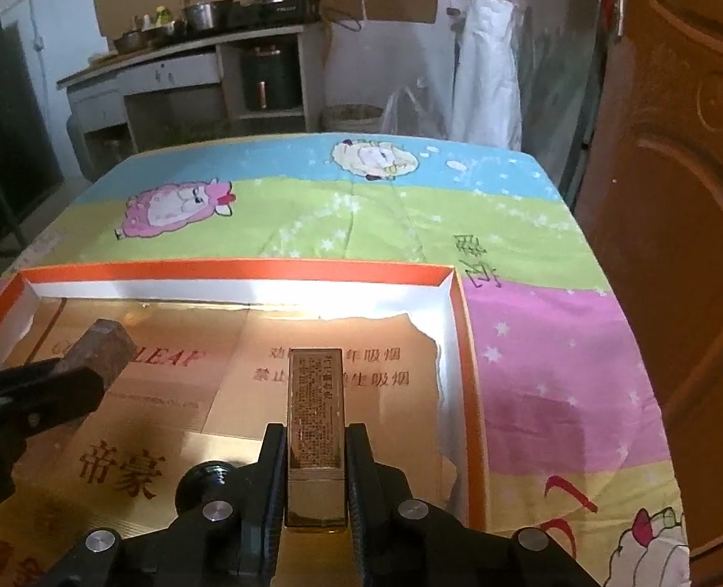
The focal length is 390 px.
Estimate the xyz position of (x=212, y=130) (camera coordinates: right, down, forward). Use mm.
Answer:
(-651, -761, 1576)

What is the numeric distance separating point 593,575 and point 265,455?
0.144m

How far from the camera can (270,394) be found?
170 millimetres

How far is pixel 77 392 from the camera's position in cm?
11.4

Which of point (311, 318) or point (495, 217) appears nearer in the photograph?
point (311, 318)

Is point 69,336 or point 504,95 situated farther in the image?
point 504,95

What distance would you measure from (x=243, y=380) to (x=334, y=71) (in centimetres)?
181.3

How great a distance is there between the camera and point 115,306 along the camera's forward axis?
8.48 inches

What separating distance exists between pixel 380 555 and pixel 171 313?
190 mm

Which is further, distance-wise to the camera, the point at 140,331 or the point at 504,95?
the point at 504,95

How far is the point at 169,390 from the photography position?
0.555 feet

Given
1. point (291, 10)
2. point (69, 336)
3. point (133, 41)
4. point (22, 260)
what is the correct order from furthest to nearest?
1. point (133, 41)
2. point (291, 10)
3. point (22, 260)
4. point (69, 336)

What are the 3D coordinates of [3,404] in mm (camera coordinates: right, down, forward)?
(-109, 31, 77)

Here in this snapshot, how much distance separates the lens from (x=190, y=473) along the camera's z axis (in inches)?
4.97

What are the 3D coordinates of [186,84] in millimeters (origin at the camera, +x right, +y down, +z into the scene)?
(-665, -862, 1286)

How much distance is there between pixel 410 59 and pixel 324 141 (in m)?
1.517

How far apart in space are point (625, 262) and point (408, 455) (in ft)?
2.336

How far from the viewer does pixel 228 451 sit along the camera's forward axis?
14.7cm

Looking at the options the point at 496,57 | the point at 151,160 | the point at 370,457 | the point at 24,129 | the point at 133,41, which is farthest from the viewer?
the point at 24,129

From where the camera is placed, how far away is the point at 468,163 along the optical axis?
1.250ft

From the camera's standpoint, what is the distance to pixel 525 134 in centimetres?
129.8

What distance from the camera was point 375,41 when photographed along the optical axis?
5.007ft

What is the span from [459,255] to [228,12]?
1.466m
